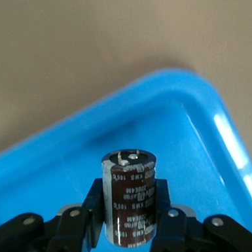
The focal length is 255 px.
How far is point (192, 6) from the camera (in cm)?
19.2
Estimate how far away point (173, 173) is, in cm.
20.7
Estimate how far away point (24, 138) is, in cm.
21.4
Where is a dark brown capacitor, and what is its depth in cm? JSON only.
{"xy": [129, 199], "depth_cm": 12.8}
